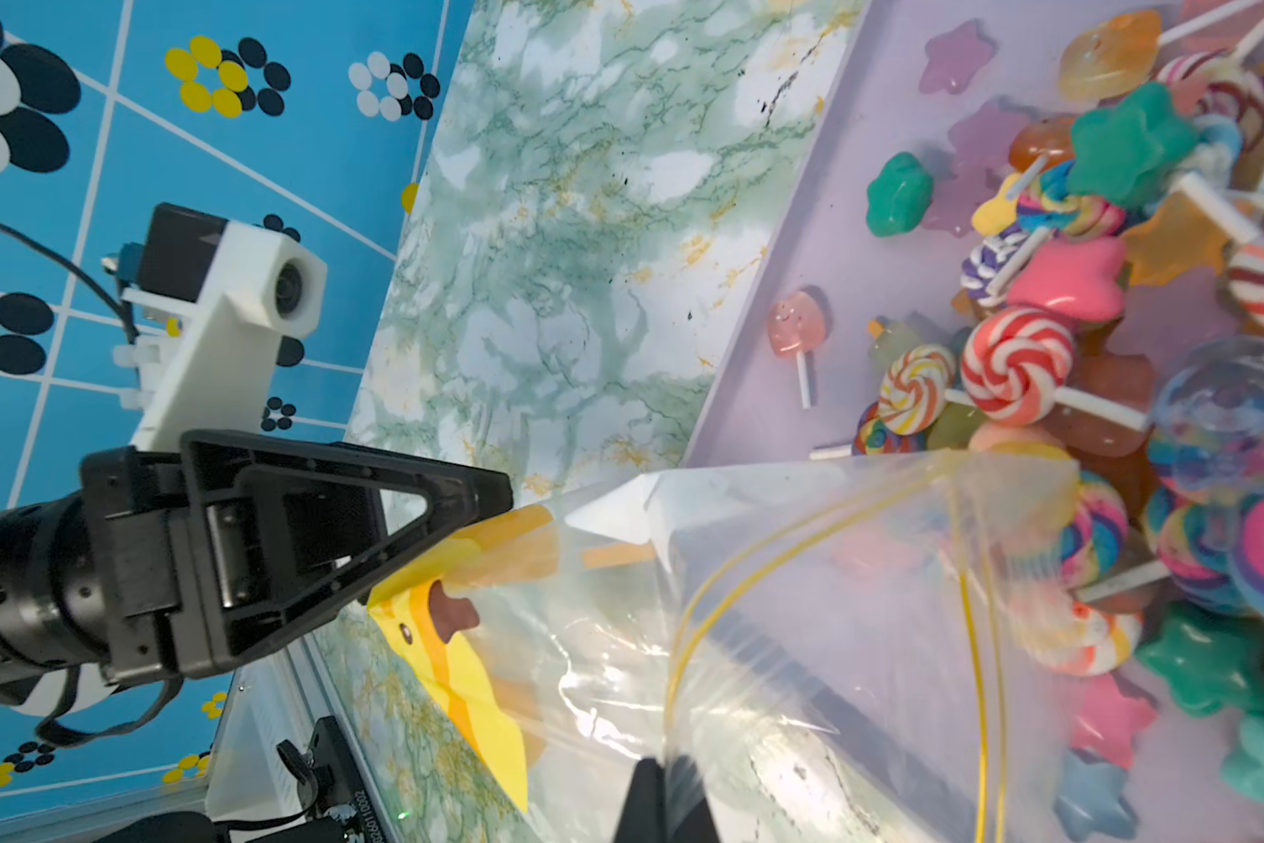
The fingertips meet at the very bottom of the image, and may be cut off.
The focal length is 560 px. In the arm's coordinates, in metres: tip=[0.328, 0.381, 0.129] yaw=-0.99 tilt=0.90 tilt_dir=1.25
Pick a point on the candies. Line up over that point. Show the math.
Candies: at (1203, 370)
Going straight down, the gripper lands at: (868, 697)
Gap right in the image ≈ 0.085 m
Gap up in the image ≈ 0.072 m
Image right, in the arm's axes = (cos(yaw), sin(yaw)) = (cos(-0.99), sin(-0.99)) = (0.549, -0.836)
Image up, in the arm's axes = (-sin(yaw), cos(yaw)) = (0.836, 0.549)
Move = gap right × image right + gap up × image up = 0.085 × (0.549, -0.836) + 0.072 × (0.836, 0.549) = (0.107, -0.032) m
Target = tip + move = (0.328, 0.381) + (0.107, -0.032) = (0.435, 0.349) m
Distance to move = √(0.107² + (-0.032)²) = 0.112 m
Lined up before moving (within 0.02 m)? 0.112 ≥ 0.02, so no
